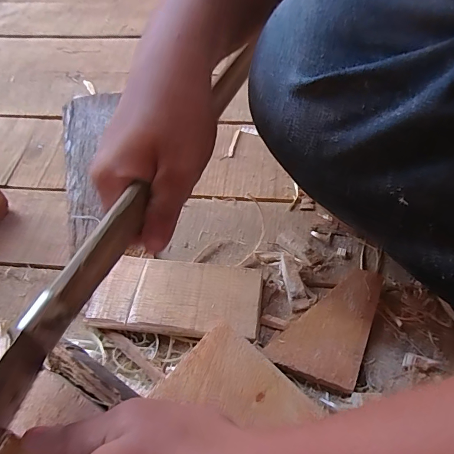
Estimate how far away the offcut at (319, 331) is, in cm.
29.0
